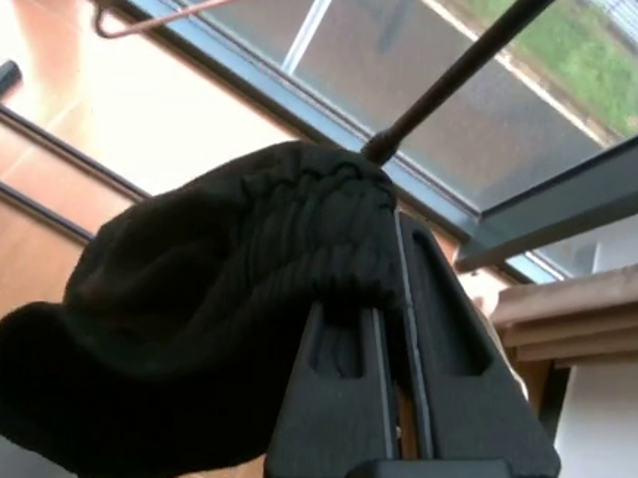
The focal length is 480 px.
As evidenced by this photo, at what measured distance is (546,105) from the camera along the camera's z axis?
1.100 m

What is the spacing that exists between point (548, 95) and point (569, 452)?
99.9cm

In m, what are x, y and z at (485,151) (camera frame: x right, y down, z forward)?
(0.465, -0.244, 1.303)

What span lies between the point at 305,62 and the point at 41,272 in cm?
84.7

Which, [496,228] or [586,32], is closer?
[586,32]

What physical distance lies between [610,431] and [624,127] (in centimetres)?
81.7

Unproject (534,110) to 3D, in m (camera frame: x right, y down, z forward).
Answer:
(0.524, -0.312, 1.125)

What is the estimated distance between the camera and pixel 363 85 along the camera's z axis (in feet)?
4.267

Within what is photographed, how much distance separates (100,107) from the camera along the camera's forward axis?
124.6 cm

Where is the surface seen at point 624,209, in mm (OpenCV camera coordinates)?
(688, -66, 1028)

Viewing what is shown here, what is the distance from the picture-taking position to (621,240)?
1276mm

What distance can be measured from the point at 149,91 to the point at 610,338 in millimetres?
1395

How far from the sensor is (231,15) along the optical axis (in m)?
1.303

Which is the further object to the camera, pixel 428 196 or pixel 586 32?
pixel 428 196

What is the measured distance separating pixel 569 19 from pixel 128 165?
1060 millimetres

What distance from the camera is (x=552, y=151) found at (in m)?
1.205

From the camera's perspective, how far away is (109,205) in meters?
1.191

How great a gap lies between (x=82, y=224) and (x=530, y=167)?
1164 millimetres

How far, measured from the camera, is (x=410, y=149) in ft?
4.695

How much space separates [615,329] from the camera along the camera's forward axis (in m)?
1.170

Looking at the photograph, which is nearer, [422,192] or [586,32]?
[586,32]
